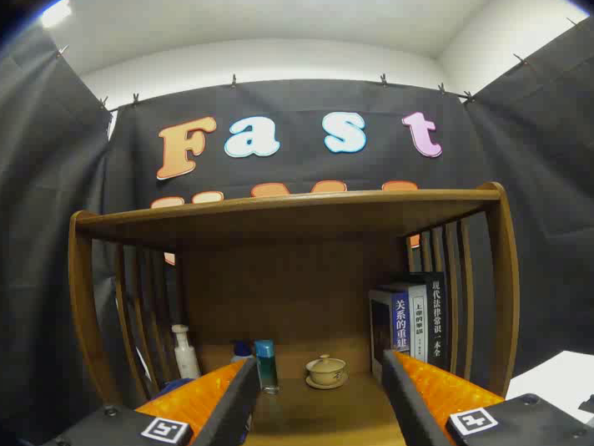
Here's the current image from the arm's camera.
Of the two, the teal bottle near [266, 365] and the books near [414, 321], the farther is the teal bottle.
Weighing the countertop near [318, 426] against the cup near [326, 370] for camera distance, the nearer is the countertop.
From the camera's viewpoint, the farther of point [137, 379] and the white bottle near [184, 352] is the white bottle near [184, 352].
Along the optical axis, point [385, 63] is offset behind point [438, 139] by 0.360 metres.
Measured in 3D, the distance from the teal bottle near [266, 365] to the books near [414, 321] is 0.319 metres.
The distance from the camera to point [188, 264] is 0.638 metres.
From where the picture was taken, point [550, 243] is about 0.823 metres away.
